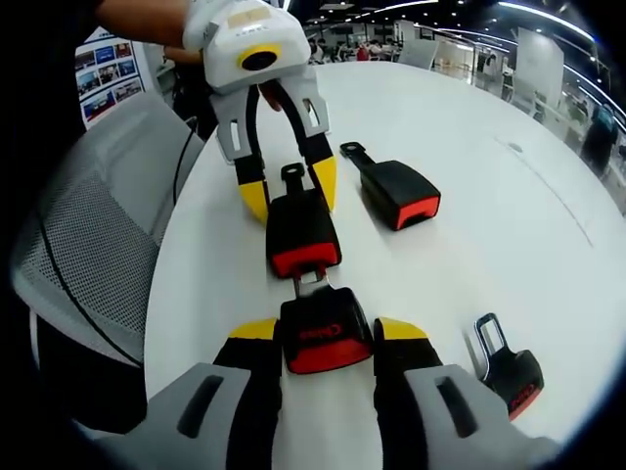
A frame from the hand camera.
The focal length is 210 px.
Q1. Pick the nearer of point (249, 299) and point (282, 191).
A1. point (249, 299)

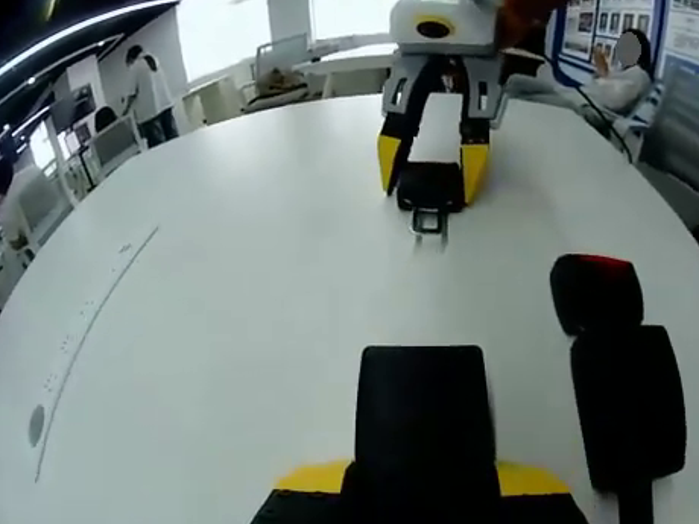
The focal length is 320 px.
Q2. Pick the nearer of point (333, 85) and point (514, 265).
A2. point (514, 265)

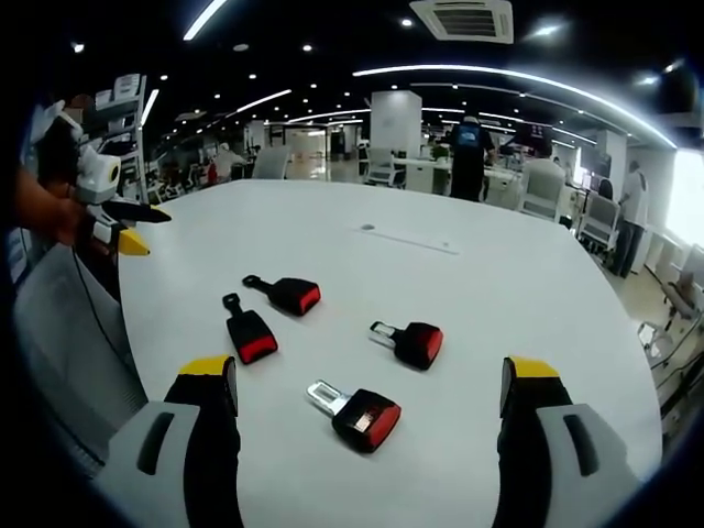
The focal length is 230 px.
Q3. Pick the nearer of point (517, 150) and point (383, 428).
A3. point (383, 428)

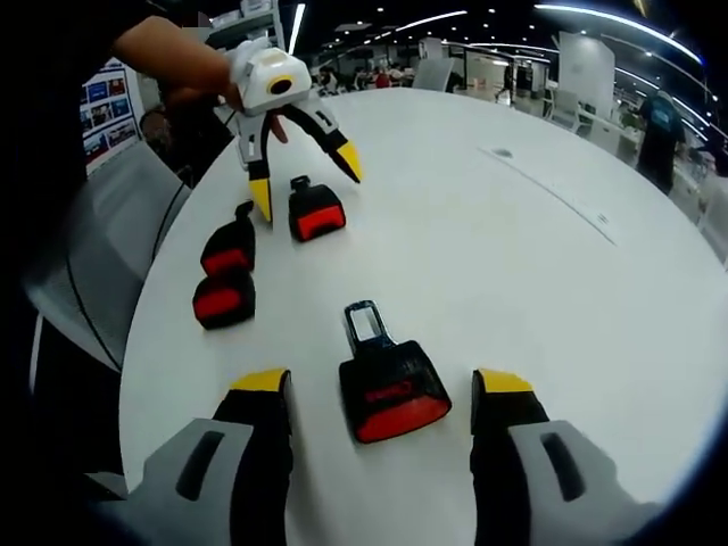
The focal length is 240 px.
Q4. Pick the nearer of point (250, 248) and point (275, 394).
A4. point (275, 394)

